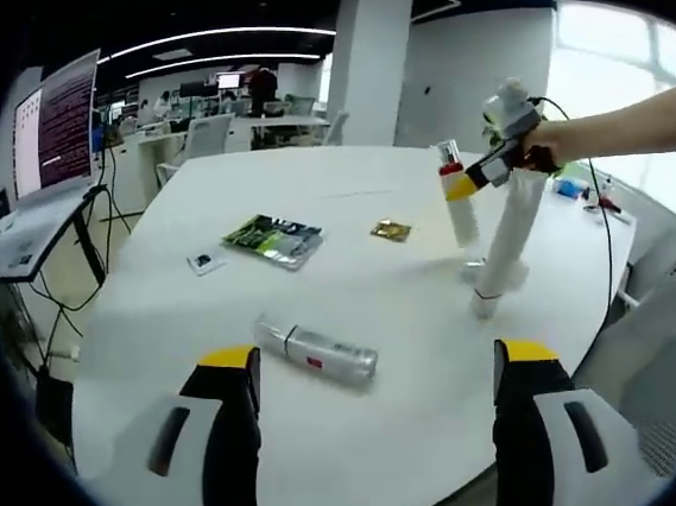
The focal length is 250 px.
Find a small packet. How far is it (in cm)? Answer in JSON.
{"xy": [390, 229], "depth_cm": 47.1}
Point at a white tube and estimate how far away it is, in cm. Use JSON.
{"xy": [525, 184], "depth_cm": 21.4}
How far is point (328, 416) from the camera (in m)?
0.169
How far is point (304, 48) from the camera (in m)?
4.913
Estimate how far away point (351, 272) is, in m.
0.350
